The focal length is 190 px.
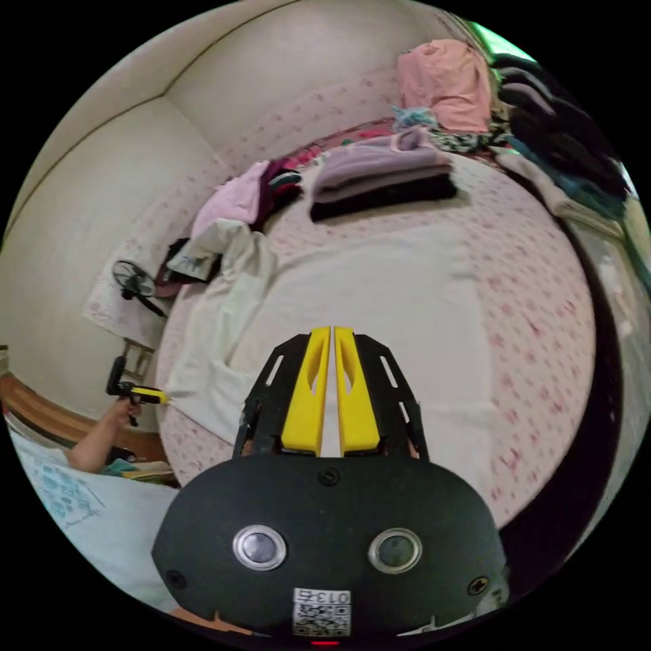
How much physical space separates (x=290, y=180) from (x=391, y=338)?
673mm

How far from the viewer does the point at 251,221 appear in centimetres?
51.8

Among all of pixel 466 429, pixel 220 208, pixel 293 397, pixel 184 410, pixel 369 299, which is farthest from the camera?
pixel 220 208

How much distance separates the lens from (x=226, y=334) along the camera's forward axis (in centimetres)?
42.8

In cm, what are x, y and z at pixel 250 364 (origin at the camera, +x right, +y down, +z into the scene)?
(-14.9, 6.7, 35.2)

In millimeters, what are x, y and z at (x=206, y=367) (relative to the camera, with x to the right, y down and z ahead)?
(-296, 93, 411)

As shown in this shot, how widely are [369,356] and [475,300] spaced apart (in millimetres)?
240

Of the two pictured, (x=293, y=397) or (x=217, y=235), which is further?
(x=217, y=235)

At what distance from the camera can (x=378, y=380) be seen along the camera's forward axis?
0.082 meters

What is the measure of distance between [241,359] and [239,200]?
0.512m

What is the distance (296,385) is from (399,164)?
44.8 centimetres

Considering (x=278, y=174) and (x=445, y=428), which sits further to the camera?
(x=278, y=174)

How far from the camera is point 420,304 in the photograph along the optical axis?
0.853 ft

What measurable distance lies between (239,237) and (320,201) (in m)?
0.249

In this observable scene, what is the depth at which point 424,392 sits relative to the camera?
0.209m

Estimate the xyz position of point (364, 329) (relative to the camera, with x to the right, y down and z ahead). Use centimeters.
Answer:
(5.7, 0.0, 28.2)

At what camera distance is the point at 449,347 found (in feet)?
0.717

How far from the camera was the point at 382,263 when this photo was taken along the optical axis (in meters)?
0.322

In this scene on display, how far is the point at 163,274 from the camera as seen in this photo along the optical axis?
1416 mm

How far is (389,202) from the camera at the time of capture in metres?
0.374

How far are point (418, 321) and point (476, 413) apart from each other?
0.145 metres

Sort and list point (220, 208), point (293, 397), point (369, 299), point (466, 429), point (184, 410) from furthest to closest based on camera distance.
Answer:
point (220, 208)
point (184, 410)
point (369, 299)
point (466, 429)
point (293, 397)

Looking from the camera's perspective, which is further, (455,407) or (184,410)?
(184,410)
